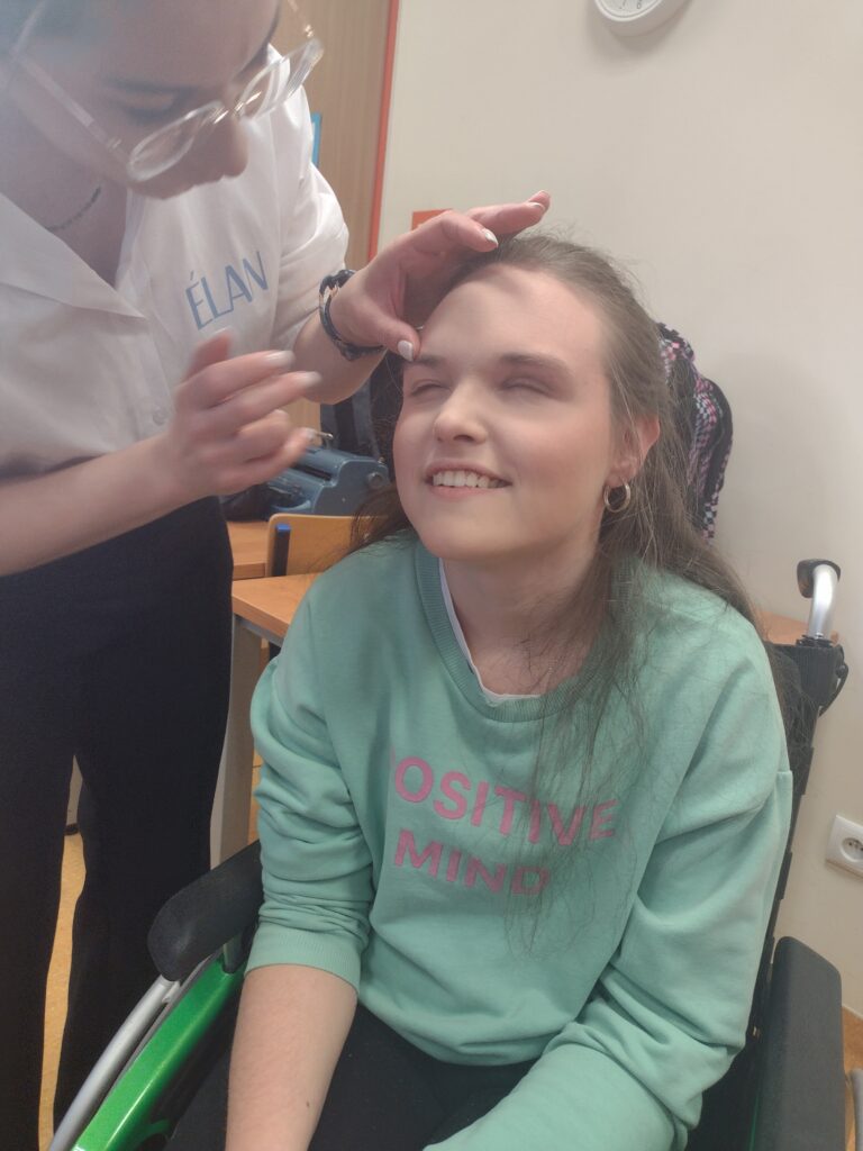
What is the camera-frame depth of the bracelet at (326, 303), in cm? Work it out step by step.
Edge pixels: (329, 275), (360, 358)
True span parallel to the image plane: about 5.9 cm
Span in pixels = sqrt((360 - 329)^2 + (358 - 275)^2) = 89 px
Focal length: about 900 px
Distance from the camera = focal length * true span / span in pixels = 900 * 5.9 / 89 = 59.7 cm
